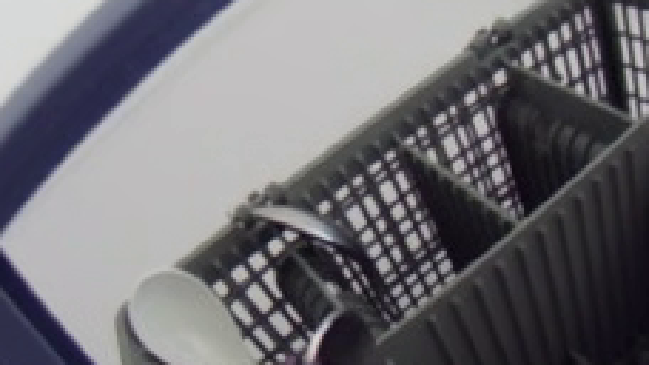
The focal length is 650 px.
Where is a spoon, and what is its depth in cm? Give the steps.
Location: (180, 320)
Opposite edges: (158, 358), (222, 306)
Size in pixels = √((222 − 158)² + (358 − 306)²) = 82 px
Real size ≈ 2.5 cm
Distance from the camera = focal length × real size ÷ size in pixels = 650 × 2.5 ÷ 82 = 19.8 cm
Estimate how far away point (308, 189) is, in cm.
20.5
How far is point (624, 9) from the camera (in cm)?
21.6
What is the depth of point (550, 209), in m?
0.156
